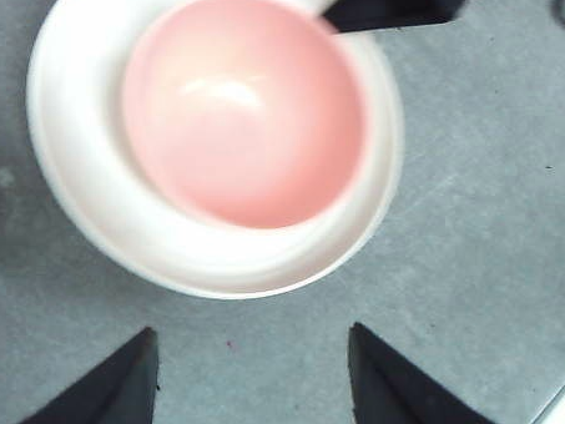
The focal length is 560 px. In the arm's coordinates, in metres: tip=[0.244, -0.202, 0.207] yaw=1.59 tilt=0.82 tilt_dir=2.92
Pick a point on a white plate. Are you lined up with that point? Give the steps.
White plate: at (89, 34)
Where the gripper would land if lowered straight down: (169, 416)
Offset right in the image ≈ -0.058 m
Offset up in the image ≈ 0.185 m
Image right, in the arm's axes = (cos(yaw), sin(yaw)) = (cos(1.59), sin(1.59)) = (-0.019, 1.000)
Image up, in the arm's axes = (-sin(yaw), cos(yaw)) = (-1.000, -0.019)
Move = offset right · image right + offset up · image up = -0.058 · (-0.019, 1.000) + 0.185 · (-1.000, -0.019) = (-0.184, -0.062) m
Goal = tip + move = (0.244, -0.202) + (-0.184, -0.062) = (0.060, -0.264) m
Distance to move = √((-0.184)² + (-0.062)²) = 0.194 m
Lined up (within 0.02 m)? 0.194 ≥ 0.02, so no
